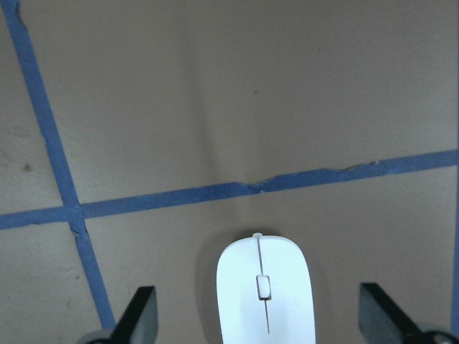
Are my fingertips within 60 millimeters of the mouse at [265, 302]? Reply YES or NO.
YES

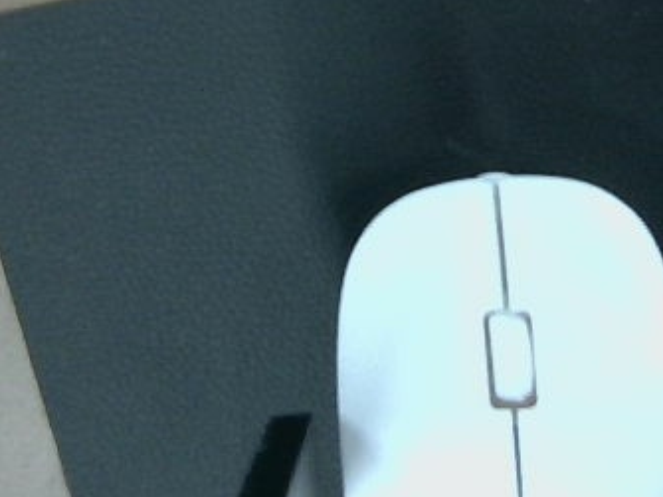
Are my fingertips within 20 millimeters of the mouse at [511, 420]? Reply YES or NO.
YES

